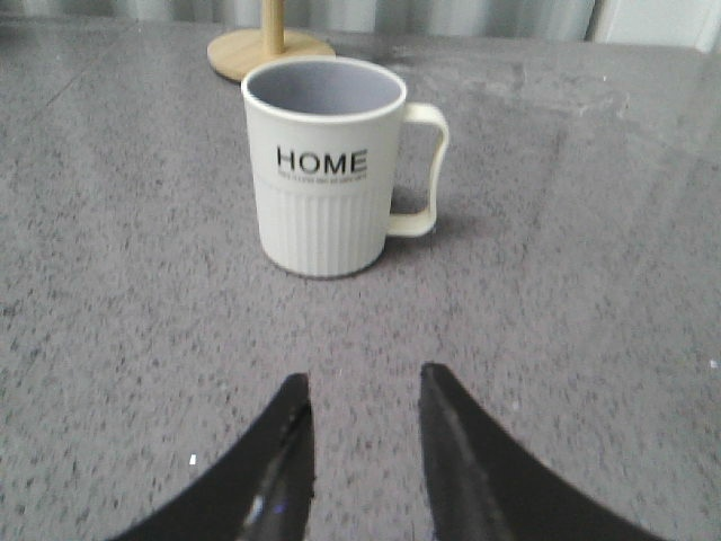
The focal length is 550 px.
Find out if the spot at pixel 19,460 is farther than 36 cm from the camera nope
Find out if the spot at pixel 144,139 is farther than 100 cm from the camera nope
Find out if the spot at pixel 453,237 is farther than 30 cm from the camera yep
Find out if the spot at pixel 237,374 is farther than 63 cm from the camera nope
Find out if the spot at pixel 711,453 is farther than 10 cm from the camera yep
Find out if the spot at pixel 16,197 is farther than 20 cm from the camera yep
